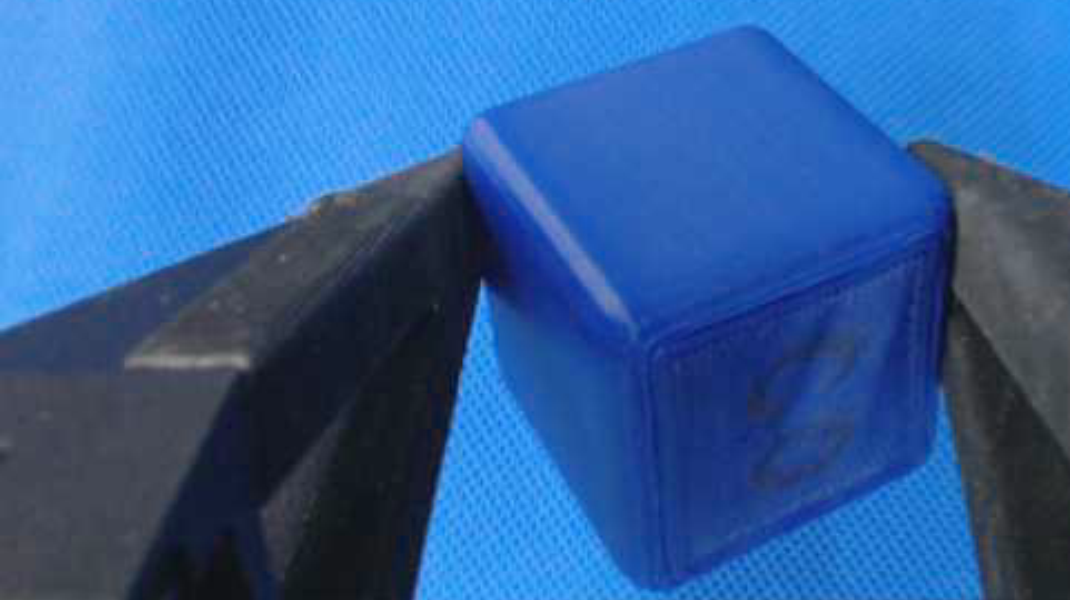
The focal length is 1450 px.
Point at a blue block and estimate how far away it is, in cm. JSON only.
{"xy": [715, 296], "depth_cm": 11.6}
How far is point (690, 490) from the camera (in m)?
0.127
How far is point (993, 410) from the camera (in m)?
0.127
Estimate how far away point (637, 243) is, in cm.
12.1
